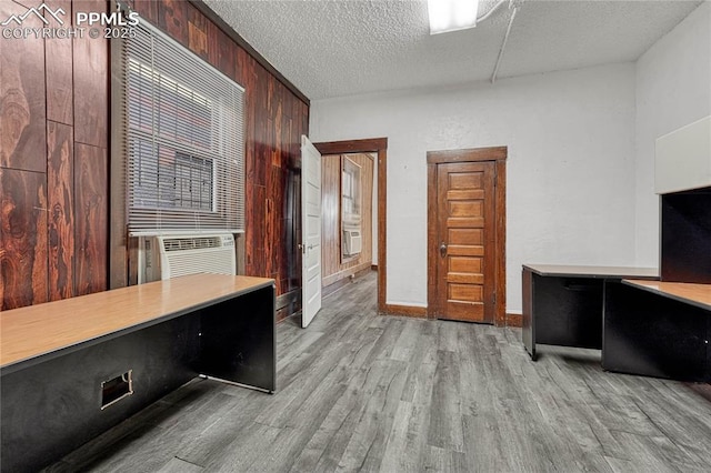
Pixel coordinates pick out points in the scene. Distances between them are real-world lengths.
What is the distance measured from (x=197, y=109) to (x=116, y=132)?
72cm

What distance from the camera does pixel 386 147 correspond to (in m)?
4.14

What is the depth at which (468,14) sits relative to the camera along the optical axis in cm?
255

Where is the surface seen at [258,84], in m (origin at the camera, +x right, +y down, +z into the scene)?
(-1.03, -1.60, 3.29)

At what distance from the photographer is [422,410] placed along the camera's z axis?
6.47ft

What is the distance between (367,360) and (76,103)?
104 inches

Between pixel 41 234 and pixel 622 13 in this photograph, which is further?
pixel 622 13

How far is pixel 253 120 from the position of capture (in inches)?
126

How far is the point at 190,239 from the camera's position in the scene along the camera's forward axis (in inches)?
94.3

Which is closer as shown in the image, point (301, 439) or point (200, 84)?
point (301, 439)

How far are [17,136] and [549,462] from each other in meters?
3.00

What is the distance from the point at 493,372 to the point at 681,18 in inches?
133

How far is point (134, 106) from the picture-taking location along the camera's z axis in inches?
78.2

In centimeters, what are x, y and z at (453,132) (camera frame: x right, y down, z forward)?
(123, -130, 390)

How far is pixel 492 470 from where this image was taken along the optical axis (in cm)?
147

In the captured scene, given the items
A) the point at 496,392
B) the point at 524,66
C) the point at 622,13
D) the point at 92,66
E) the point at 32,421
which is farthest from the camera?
the point at 524,66

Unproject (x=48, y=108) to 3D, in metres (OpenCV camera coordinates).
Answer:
(-1.57, -0.66, 1.59)

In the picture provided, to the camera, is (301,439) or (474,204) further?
(474,204)

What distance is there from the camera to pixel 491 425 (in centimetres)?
181

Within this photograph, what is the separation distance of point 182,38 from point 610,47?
3924mm

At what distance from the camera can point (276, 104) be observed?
3.62 meters

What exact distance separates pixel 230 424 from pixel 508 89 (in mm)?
4290

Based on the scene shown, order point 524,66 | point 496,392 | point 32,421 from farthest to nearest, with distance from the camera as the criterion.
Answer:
point 524,66 → point 496,392 → point 32,421
